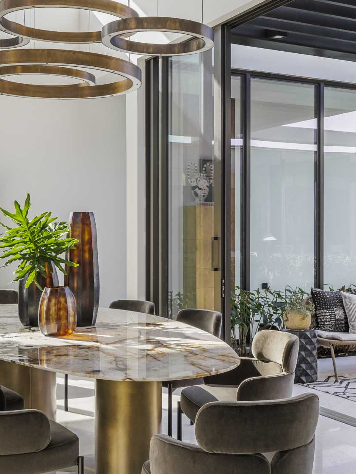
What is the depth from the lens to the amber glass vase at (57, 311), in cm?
384.6
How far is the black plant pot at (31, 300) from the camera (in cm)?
412.5
